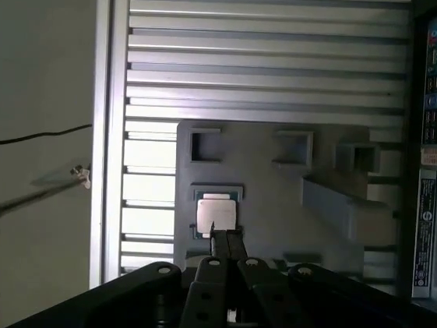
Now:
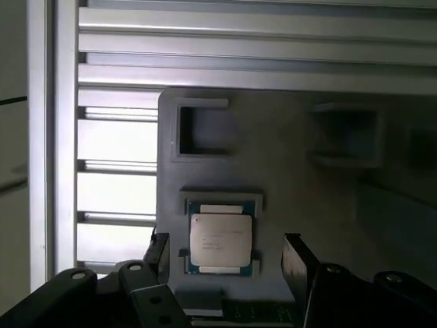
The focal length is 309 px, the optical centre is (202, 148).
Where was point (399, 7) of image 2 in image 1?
[328, 70]
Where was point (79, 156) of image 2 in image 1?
[124, 164]
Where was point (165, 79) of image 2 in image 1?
[181, 114]
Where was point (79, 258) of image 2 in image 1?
[122, 231]
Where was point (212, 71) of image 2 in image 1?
[211, 109]
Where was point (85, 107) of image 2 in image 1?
[128, 132]
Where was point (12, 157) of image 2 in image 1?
[30, 170]
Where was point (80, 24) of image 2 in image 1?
[127, 80]
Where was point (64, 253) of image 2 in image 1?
[112, 228]
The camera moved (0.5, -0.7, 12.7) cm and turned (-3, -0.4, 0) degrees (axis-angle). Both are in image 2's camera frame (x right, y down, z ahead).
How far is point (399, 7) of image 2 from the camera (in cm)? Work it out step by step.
In image 1: (328, 70)
Lens distortion: small
Without the rotation = (328, 70) rotated by (3, 0.4, 0) degrees = (332, 52)
Parallax in x = 332 - 399 = -67 px
Pixels from centre = 332 - 202 = 130 px
Depth = (focal length * move right - pixels from centre * move ahead) / parallax = (309 * 0.5 - 130 * 12.7) / (-67) = (154.5 - 1651) / (-67) = -1496.5 / (-67) = 22.3 cm
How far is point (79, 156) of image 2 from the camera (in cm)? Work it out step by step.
In image 1: (124, 164)
Lens distortion: small
Without the rotation = (124, 164) rotated by (3, 0.4, 0) degrees = (126, 148)
Parallax in x = 126 - 79 = 47 px
Pixels from centre = 126 - 202 = -76 px
Depth = (focal length * move right - pixels from centre * move ahead) / parallax = (309 * 0.5 - (-76) * 12.7) / 47 = (154.5 - (-965.2)) / 47 = 1119.7 / 47 = 23.8 cm
